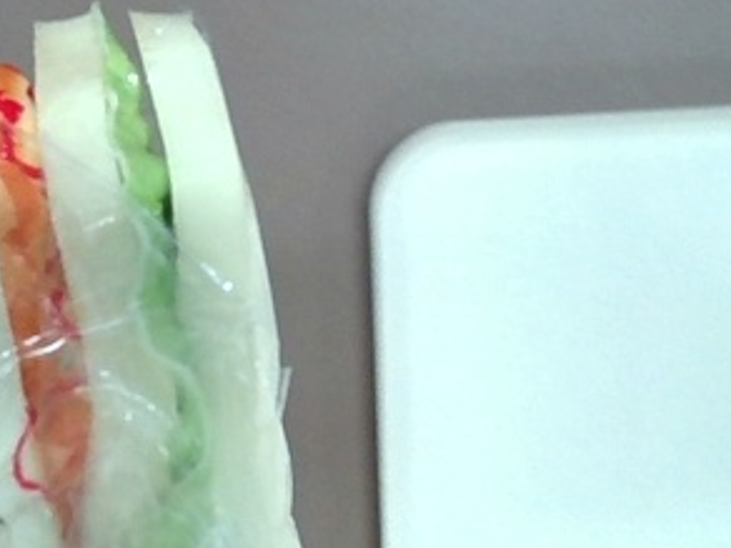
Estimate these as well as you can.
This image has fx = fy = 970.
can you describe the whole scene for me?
on the left, partly cut off by the frame, is a clear-wrapped sandwich with white bread, a green leafy layer and an orange-red filling. on the right is a smooth, pale white object with a rounded corner that runs out of view. the surface around them is a plain brownish grey.
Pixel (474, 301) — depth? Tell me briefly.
Close to 0.399 m.
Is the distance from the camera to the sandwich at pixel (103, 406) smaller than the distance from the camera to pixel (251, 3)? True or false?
true
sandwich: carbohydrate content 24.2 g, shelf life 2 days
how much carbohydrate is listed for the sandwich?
24.2 g
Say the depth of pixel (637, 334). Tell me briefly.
It's about 0.409 m away.
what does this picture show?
it shows a sandwich in clear plastic wrap next to a white object with a rounded corner, both on a grey surface.
